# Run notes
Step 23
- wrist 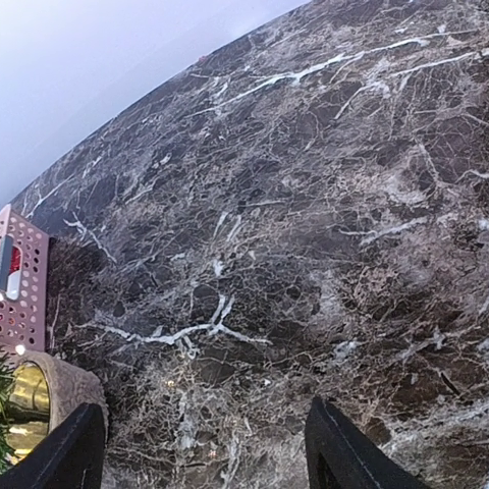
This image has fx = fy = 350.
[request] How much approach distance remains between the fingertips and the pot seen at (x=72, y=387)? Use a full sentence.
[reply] The forward distance from the fingertips along the tool axis to the pot seen at (x=72, y=387) is 4.6 inches.
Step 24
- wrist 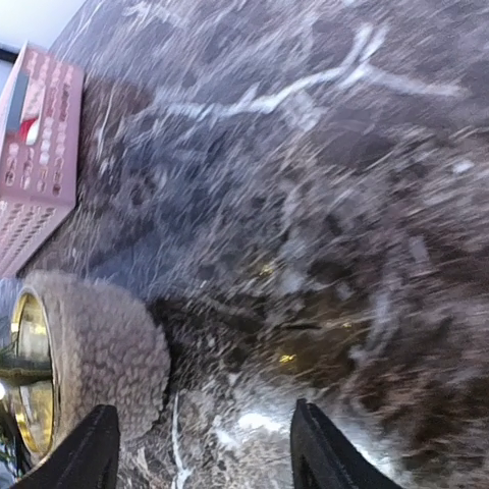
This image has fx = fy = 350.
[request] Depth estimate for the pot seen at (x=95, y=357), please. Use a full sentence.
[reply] The distance between the camera and the pot seen at (x=95, y=357) comes out to 5.6 inches.
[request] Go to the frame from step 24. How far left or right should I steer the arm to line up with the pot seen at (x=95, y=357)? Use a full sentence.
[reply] The left/right gap between the gripper fingers and the pot seen at (x=95, y=357) measures 1.9 inches to the left.
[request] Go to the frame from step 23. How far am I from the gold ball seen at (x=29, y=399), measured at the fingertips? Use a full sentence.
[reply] The gap from the gripper tips to the gold ball seen at (x=29, y=399) is around 9.6 inches.
